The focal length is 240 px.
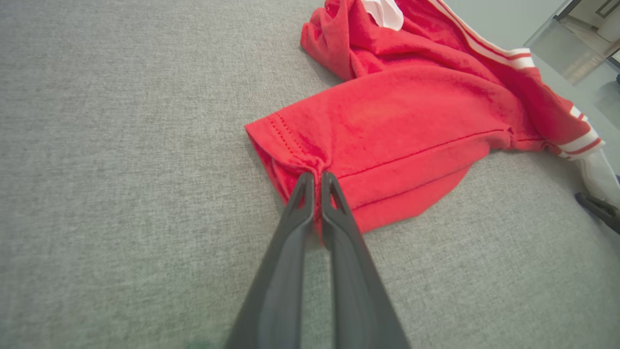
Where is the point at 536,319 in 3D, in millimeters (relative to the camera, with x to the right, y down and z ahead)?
(130, 88, 128)

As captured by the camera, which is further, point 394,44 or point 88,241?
point 394,44

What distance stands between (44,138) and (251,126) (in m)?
0.094

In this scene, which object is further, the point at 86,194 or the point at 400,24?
the point at 400,24

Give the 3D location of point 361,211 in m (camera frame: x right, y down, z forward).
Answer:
(0.026, 0.022, 0.118)

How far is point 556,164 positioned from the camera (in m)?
0.207

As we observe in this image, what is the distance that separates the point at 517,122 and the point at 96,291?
27.6cm

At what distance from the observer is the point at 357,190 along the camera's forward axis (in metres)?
0.115

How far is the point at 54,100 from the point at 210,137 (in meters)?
0.080

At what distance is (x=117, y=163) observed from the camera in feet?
0.346

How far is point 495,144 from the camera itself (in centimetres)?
16.7

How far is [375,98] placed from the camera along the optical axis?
13.8 centimetres

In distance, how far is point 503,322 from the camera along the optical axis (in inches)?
4.75

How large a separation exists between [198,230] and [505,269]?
0.170 metres

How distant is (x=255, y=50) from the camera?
17.4 cm

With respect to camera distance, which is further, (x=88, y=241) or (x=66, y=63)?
(x=66, y=63)

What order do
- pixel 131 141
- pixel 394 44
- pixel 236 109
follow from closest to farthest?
1. pixel 131 141
2. pixel 236 109
3. pixel 394 44

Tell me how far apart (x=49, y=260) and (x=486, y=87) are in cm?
26.4

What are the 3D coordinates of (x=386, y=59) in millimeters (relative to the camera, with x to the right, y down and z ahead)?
(55, -77, 168)

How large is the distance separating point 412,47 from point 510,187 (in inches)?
4.91

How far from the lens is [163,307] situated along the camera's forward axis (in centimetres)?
8.5

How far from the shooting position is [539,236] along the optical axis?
156mm

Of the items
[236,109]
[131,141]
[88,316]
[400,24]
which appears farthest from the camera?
[400,24]
